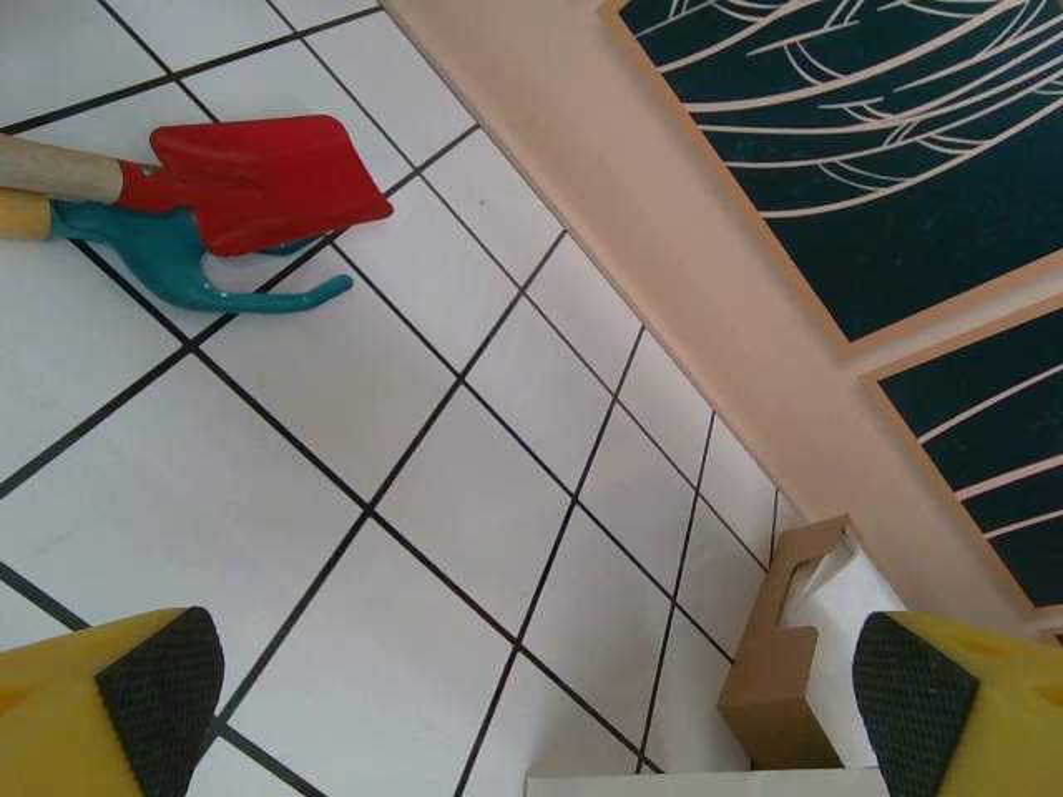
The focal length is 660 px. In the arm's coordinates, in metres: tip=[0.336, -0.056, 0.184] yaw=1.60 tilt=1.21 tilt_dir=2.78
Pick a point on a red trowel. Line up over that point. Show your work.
Red trowel: at (258, 183)
Going straight down, the gripper lands at: (130, 739)
Offset right in the picture ≈ -0.023 m, after correcting for the viewing angle (in raw pixels, the point is right of the landing spot)
Offset up in the picture ≈ 0.216 m
Picture right, in the arm's axes = (cos(yaw), sin(yaw)) = (cos(1.60), sin(1.60)) = (-0.029, 1.000)
Picture up, in the arm's axes = (-sin(yaw), cos(yaw)) = (-1.000, -0.029)
Move = offset right × picture right + offset up × picture up = -0.023 × (-0.029, 1.000) + 0.216 × (-1.000, -0.029) = (-0.215, -0.029) m
New position = tip + move = (0.336, -0.056) + (-0.215, -0.029) = (0.121, -0.085) m
Length of the move = √((-0.215)² + (-0.029)²) = 0.217 m
Lined up before moving (within 0.02 m)? 0.217 ≥ 0.02, so no
